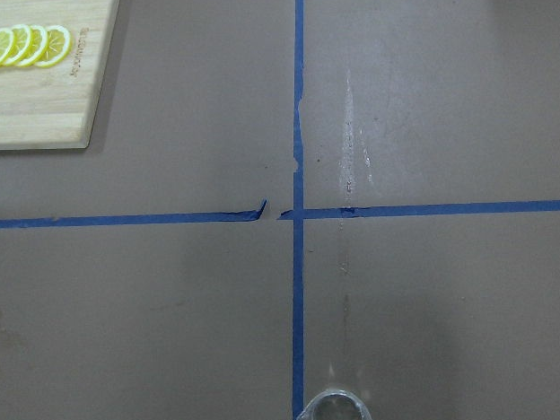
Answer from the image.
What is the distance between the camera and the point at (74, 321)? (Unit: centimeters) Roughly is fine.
40 cm.
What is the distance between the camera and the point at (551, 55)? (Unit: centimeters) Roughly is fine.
43 cm.
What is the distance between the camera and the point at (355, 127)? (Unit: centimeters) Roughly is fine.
43 cm.
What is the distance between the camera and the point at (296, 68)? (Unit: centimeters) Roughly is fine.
46 cm.
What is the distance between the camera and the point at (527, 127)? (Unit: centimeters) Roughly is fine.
41 cm.
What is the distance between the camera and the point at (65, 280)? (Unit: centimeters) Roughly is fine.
42 cm.
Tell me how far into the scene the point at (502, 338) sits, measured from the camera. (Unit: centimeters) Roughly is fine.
35 cm.
